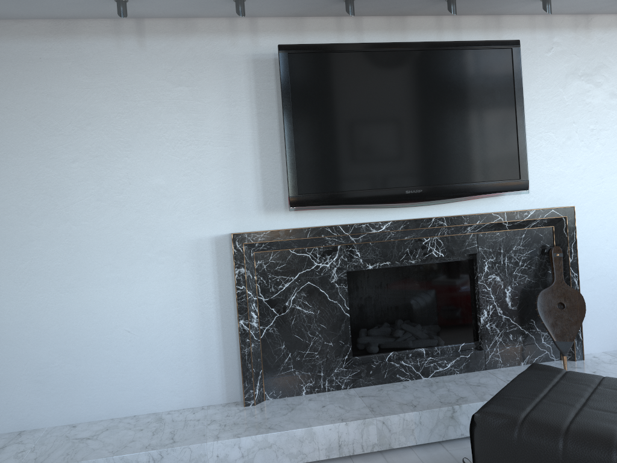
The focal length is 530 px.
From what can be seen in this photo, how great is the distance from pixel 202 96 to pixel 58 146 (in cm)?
65

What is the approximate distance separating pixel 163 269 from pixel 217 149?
1.91ft

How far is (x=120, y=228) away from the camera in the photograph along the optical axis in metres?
2.33

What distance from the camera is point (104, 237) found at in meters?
2.32

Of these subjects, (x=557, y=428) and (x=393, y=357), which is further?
(x=393, y=357)

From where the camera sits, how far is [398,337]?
257cm

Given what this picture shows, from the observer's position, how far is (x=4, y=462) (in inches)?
78.0

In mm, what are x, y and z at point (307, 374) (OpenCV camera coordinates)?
(-4, 754, 2447)

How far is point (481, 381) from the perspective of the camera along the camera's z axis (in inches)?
96.9

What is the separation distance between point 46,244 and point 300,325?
3.80 feet

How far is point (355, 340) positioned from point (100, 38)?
1.78 meters

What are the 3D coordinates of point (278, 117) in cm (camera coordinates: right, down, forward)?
(-14, -42, 245)

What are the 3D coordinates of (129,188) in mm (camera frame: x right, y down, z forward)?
(-782, -92, 2336)

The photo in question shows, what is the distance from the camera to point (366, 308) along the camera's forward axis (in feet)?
8.34

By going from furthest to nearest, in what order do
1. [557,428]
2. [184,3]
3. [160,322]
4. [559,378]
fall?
[160,322], [184,3], [559,378], [557,428]

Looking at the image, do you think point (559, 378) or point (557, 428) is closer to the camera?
point (557, 428)

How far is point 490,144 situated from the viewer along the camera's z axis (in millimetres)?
2510

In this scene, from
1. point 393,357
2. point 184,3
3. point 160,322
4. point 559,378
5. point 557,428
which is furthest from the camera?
point 393,357

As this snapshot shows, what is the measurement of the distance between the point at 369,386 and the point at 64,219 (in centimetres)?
156

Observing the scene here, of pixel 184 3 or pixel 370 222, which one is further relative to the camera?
pixel 370 222

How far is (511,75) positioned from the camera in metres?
2.53

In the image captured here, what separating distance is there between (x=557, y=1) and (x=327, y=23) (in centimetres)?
109

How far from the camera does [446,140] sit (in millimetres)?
2471
